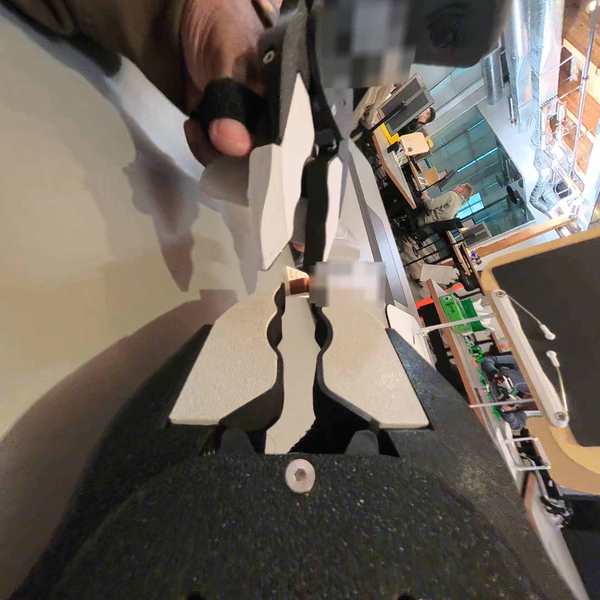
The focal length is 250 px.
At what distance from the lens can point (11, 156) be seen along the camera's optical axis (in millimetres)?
129

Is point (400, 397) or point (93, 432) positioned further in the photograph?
point (93, 432)

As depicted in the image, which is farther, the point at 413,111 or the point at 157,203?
the point at 413,111

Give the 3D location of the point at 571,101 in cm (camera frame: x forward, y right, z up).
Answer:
(431.6, 465.9, 340.5)

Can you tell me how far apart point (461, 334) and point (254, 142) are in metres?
2.00

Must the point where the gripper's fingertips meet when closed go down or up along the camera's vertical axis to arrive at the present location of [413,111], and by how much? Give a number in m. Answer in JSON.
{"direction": "up", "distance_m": 1.304}

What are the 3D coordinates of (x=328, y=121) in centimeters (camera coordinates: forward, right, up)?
(15.5, 1.8, 11.0)

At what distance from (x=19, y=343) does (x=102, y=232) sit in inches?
2.80

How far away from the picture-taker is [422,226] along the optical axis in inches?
149.60

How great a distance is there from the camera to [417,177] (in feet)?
14.82

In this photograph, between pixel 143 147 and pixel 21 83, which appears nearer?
pixel 21 83

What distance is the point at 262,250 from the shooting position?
12.2 centimetres

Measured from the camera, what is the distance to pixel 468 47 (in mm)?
127

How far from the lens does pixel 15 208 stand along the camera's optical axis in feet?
0.40

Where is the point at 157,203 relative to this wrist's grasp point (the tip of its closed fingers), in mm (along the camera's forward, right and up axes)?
(39, -104, 62)

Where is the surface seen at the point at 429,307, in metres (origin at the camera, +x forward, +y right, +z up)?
(1.668, 0.856, -0.051)

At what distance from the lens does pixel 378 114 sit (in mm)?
1927

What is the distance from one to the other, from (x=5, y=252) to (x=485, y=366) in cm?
233.5

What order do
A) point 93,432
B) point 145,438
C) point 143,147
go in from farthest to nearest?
point 143,147
point 93,432
point 145,438

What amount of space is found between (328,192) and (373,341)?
0.388ft

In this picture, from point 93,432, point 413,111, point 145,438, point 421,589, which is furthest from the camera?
point 413,111

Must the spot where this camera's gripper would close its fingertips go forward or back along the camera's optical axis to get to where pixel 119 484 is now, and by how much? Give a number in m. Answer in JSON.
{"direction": "back", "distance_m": 0.093}

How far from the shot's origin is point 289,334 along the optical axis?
0.24 m

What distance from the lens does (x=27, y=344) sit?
0.11 m

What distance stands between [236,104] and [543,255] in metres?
0.54

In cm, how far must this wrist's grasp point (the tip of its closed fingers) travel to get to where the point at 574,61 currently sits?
690.6
